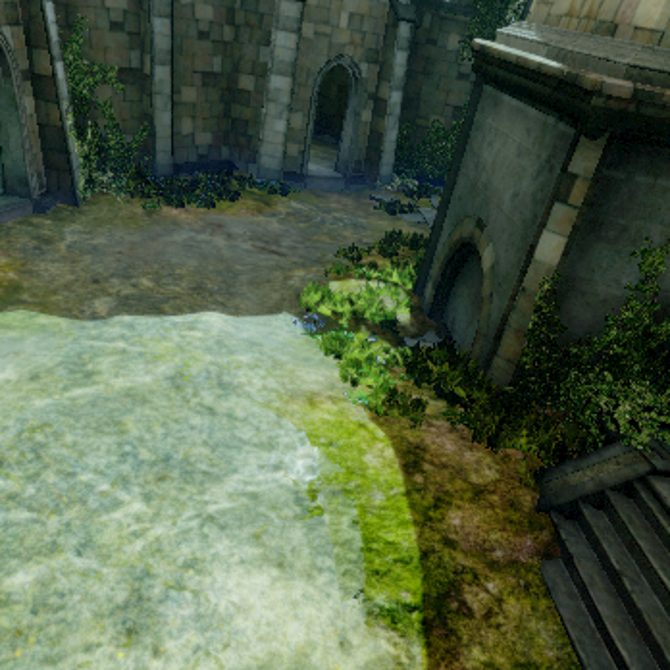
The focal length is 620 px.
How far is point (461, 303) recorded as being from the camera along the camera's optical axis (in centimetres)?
1281

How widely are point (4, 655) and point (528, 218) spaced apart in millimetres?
8788

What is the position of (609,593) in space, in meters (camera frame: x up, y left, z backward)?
(-3.09, -3.23, -7.05)

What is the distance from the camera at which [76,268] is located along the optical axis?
42.8ft

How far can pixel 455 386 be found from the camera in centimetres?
1033

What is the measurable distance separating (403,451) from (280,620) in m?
3.46

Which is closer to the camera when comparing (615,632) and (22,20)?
(615,632)

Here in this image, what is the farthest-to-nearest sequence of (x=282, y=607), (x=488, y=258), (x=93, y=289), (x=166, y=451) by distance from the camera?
(x=93, y=289) > (x=488, y=258) > (x=166, y=451) > (x=282, y=607)

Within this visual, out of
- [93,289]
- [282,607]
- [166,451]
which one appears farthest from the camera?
[93,289]

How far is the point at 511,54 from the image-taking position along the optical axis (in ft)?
35.1

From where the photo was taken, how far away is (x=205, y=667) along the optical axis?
5.37 m

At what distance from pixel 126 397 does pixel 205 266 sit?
6.23 m

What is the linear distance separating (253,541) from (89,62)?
15.6m

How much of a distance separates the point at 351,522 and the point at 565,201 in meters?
5.33

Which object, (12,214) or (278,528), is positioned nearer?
(278,528)

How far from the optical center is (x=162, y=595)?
5813mm

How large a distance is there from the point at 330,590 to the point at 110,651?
2.33 m

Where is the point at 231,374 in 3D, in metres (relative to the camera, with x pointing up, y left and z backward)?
(-0.69, 1.66, -9.71)

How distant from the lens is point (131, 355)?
9708mm

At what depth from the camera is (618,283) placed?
9577mm

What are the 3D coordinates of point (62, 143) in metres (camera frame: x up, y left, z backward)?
(4.61, 6.84, -15.94)

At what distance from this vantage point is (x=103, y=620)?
5473 mm
